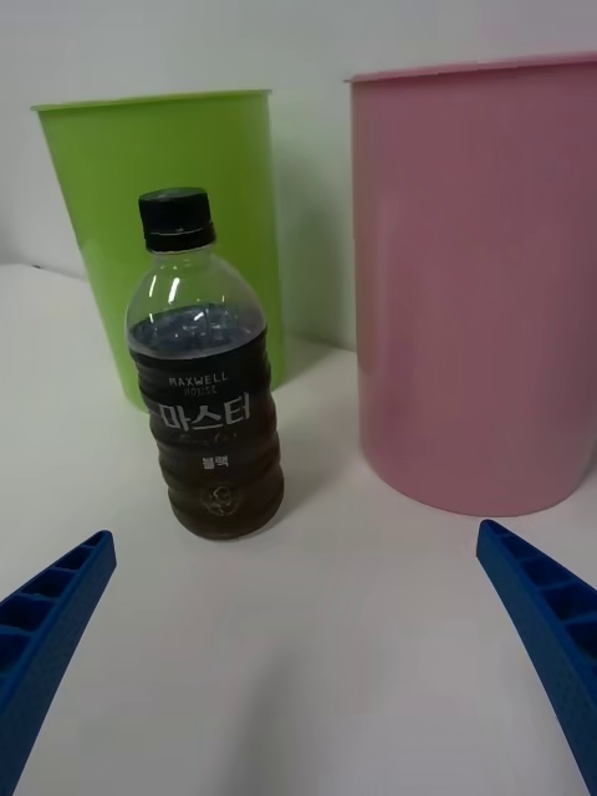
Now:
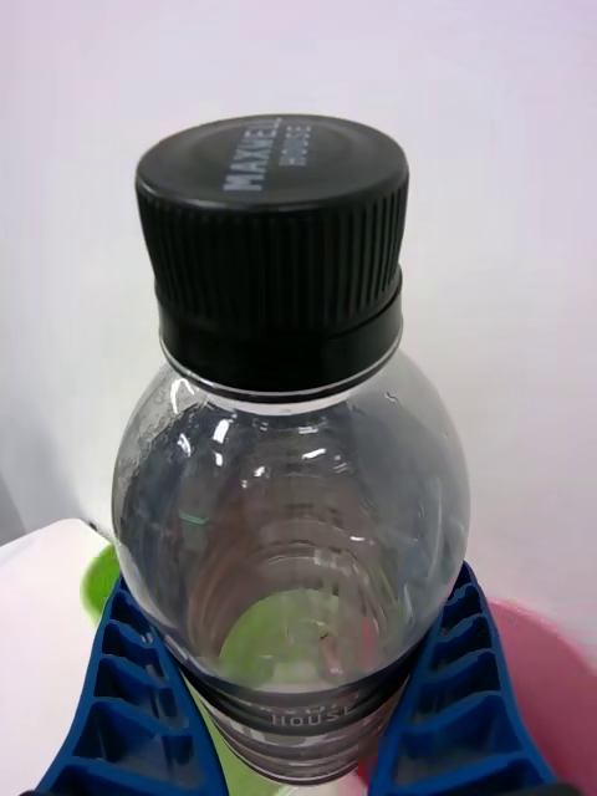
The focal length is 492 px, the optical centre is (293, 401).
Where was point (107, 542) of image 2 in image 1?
[53, 276]
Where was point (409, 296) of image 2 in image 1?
out of view
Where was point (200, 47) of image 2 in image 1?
out of view
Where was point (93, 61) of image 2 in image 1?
out of view
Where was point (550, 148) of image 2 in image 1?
out of view
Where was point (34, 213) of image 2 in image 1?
out of view
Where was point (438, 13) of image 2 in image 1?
out of view
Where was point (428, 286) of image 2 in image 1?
out of view
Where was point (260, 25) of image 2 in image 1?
out of view
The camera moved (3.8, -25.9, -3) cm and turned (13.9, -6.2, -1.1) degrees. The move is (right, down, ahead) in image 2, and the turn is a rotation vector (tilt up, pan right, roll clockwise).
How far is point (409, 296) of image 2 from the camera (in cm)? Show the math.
In image 1: out of view, so can't triangulate
Estimated depth ≈ 32.2 cm
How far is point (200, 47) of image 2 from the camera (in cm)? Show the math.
In image 1: out of view, so can't triangulate
Estimated depth ≈ 37.4 cm
